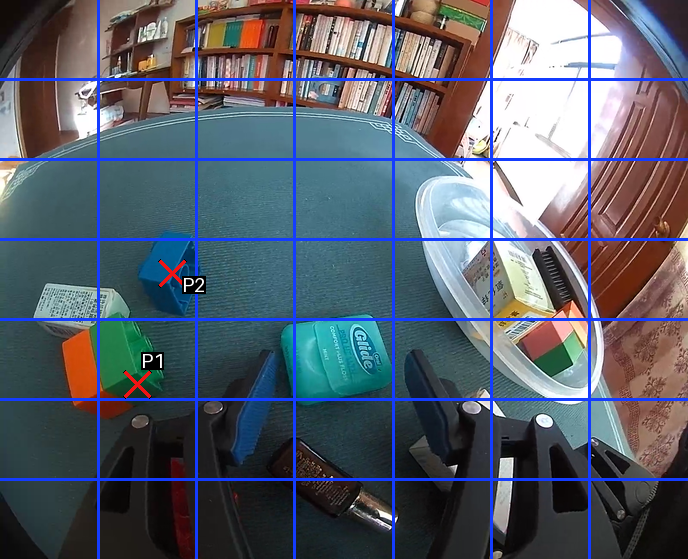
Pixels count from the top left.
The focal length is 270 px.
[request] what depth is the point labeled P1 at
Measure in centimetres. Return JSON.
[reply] {"value_cm": 8.0}
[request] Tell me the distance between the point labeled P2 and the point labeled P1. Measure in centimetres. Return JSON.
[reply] {"value_cm": 5.2}
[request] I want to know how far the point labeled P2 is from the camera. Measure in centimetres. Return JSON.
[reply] {"value_cm": 10.3}
